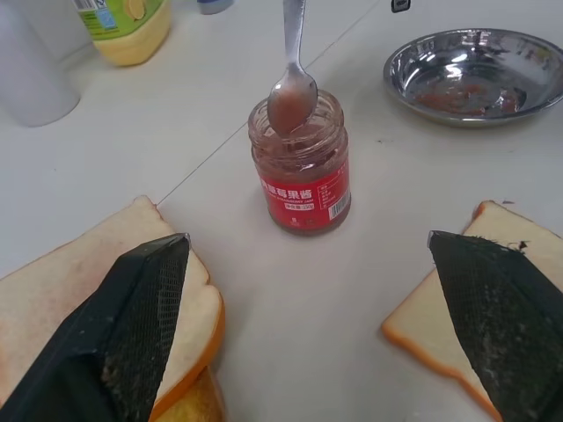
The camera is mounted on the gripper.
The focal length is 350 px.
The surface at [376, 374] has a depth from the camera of 18 cm.
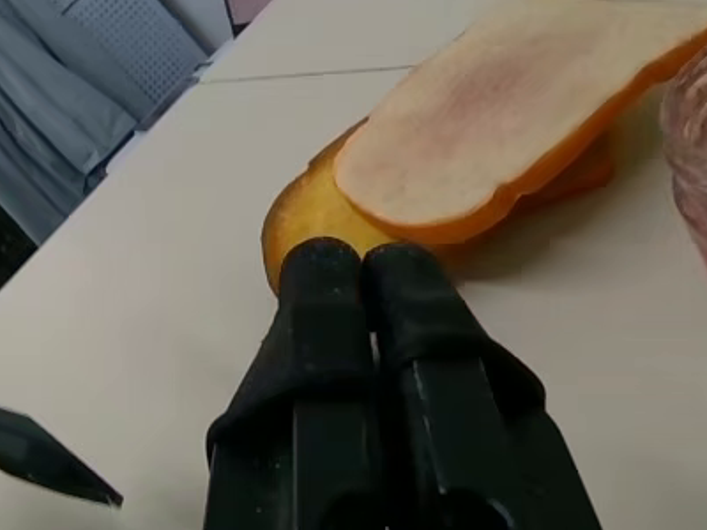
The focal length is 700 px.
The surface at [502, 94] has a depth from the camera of 28 cm.
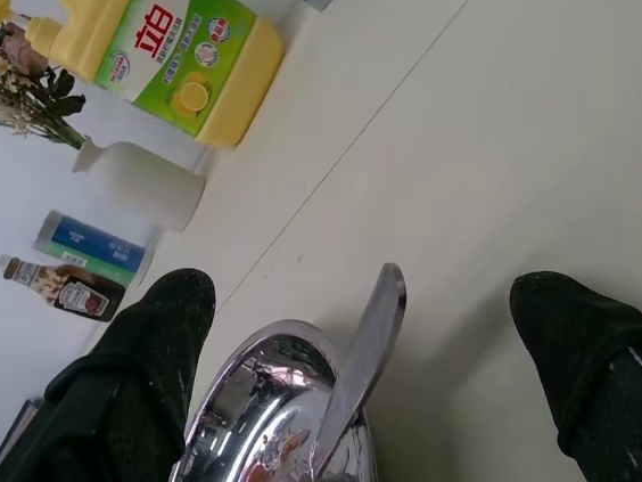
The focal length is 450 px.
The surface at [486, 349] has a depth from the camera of 12 cm.
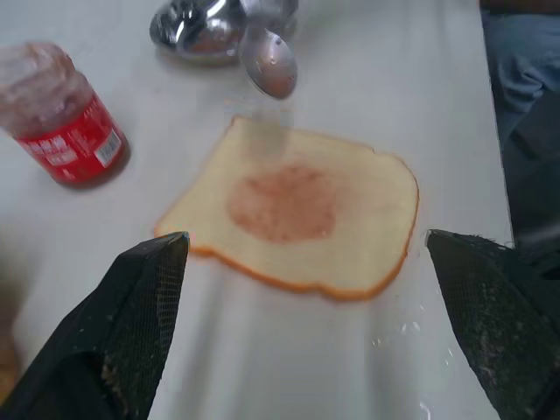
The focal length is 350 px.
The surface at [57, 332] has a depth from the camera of 6 cm.
